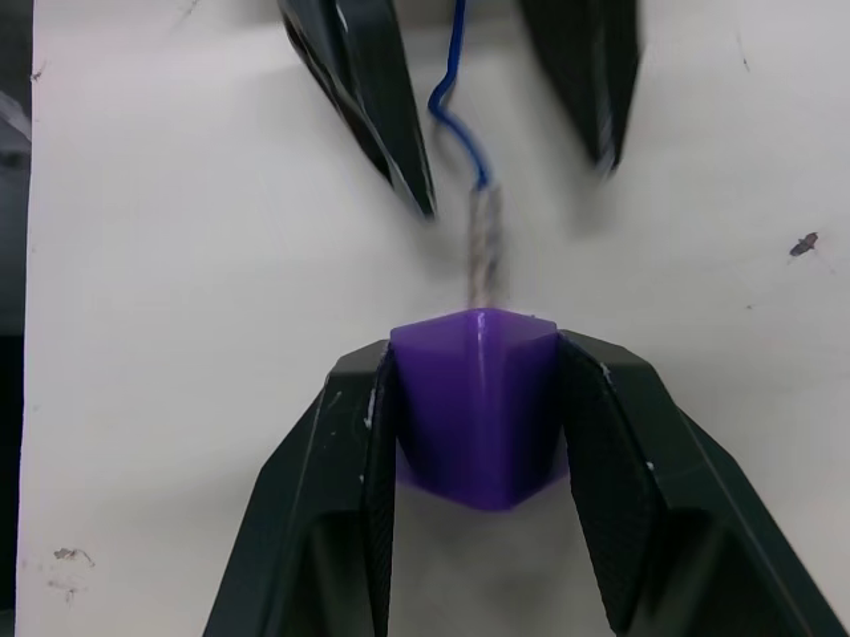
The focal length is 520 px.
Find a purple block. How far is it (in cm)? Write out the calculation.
Location: (480, 438)
Edge pixels: (473, 309), (480, 507)
Apparent span = √((480 - 473)² + (507 - 309)²) = 198 px
Real span ≈ 3.0 cm
Distance from the camera = focal length · real span / apparent span = 520 · 3.0 / 198 = 7.9 cm
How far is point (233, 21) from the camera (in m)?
0.123
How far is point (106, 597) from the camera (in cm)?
9.6
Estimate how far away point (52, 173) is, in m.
0.118
